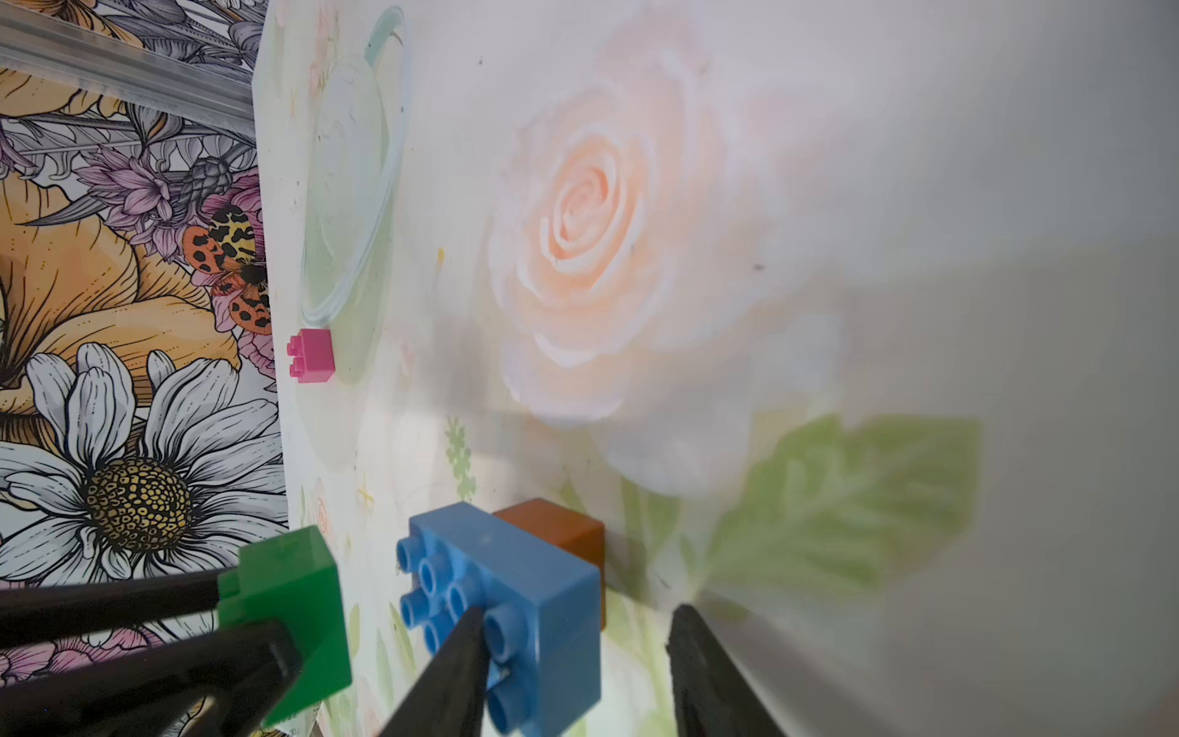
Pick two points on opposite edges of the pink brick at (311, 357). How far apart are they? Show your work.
Actual size ≈ 3.7 cm
Endpoints: (308, 329), (314, 382)
Size in pixels = √((314 - 308)² + (382 - 329)²) = 53 px
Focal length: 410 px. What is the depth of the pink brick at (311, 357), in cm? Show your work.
Depth = focal length × actual size / size in pixels = 410 × 3.7 / 53 = 28.6 cm
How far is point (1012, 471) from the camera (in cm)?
6.2
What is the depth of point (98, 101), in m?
0.46
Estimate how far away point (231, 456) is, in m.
0.52
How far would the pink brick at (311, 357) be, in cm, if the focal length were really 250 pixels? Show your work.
Depth = focal length × actual size / size in pixels = 250 × 3.7 / 53 = 17.5 cm
